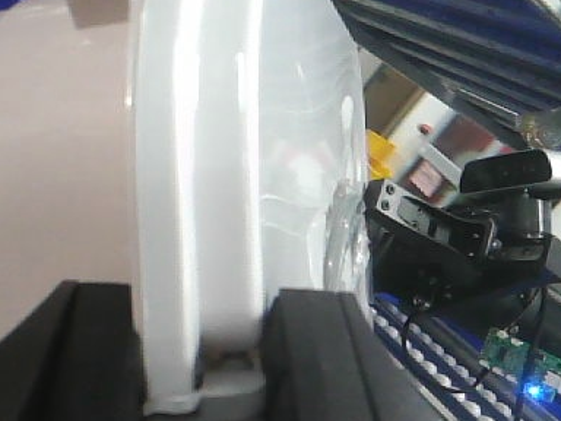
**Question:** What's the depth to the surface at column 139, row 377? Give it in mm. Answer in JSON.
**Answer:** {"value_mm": 91}

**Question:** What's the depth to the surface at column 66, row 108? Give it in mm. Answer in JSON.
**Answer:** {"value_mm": 121}

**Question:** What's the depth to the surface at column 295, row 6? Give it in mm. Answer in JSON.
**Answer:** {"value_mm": 146}

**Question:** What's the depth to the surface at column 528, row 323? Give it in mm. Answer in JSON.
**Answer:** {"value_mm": 515}

